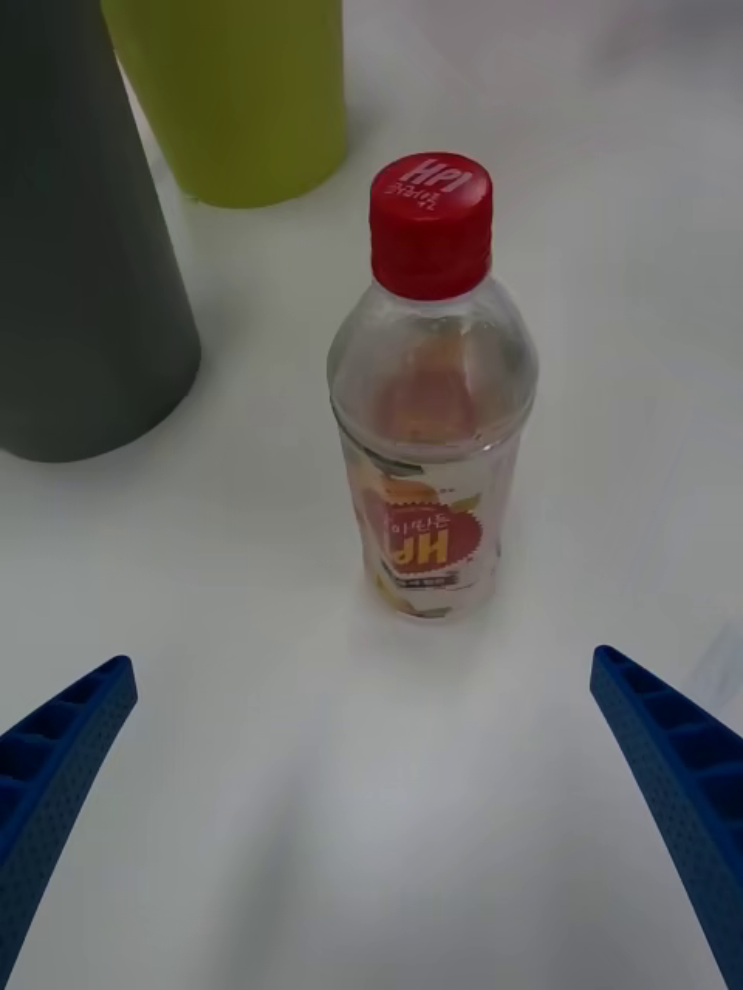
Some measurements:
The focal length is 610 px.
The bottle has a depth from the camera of 173 mm.
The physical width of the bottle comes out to 66 mm.
